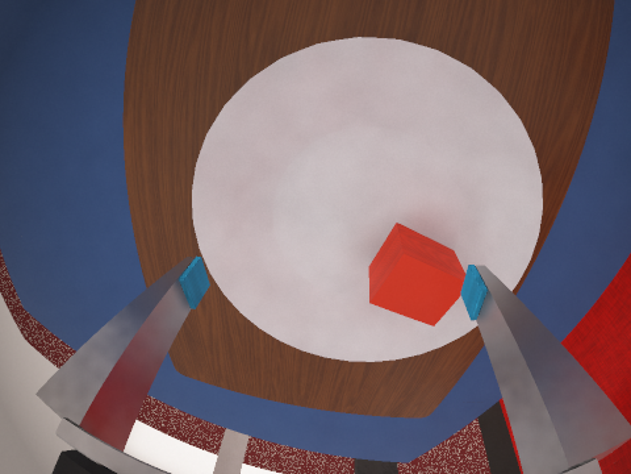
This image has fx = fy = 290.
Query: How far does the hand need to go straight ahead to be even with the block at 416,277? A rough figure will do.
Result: 3 centimeters.
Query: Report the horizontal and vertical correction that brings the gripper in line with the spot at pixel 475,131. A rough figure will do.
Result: 7 centimeters to the right and 5 centimeters up.
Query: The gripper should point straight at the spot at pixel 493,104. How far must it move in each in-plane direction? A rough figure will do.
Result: 7 centimeters to the right and 6 centimeters up.
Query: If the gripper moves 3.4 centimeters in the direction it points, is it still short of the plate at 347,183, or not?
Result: Yep.
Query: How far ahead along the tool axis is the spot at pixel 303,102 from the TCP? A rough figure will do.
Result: 5 centimeters.
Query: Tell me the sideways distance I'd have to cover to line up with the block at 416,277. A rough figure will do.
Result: 4 centimeters to the right.
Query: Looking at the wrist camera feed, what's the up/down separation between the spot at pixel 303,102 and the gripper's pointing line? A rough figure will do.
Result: 6 centimeters up.
